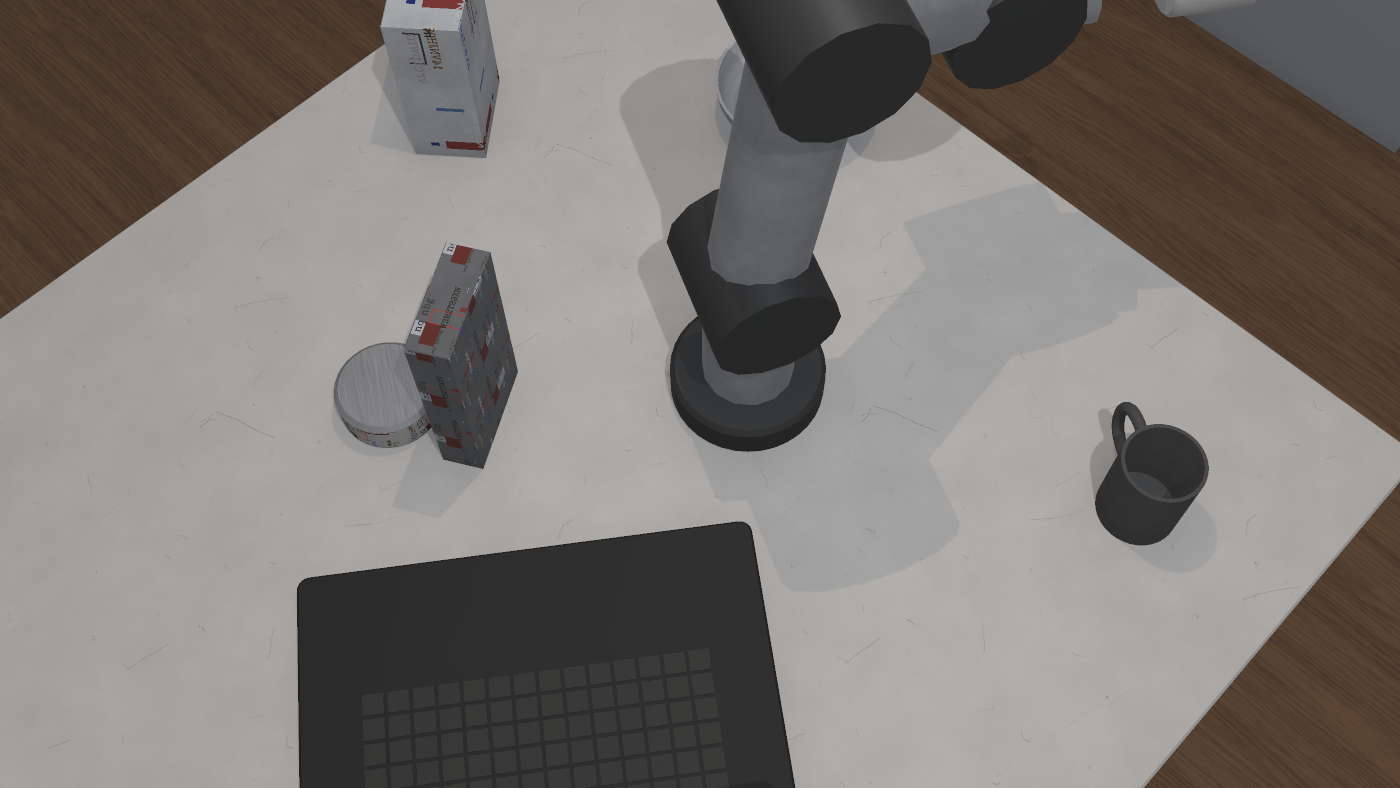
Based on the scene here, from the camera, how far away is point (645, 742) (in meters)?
1.098

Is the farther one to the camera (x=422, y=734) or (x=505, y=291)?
(x=505, y=291)

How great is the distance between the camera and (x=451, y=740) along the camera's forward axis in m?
1.098

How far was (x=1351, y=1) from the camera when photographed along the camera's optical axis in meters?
2.361

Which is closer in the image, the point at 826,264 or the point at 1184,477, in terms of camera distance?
the point at 1184,477

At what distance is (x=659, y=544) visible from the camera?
1172mm

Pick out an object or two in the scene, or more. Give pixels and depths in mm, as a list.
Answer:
- box (443,73): 1261 mm
- laptop (545,669): 1125 mm

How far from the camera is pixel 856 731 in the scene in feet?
3.654

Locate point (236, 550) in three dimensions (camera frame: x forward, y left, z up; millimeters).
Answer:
(1184, 370, -125)

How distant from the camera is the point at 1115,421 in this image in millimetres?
1191

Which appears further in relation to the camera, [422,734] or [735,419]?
[735,419]

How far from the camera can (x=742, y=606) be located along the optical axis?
3.765ft

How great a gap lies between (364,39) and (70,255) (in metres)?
0.626

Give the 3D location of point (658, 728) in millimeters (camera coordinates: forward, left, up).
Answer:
(1103, 31, -249)

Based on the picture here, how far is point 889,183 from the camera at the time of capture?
134.9 centimetres

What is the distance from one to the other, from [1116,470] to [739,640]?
0.317 m

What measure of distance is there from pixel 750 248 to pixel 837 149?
0.108 m

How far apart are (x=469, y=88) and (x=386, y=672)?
49.9cm
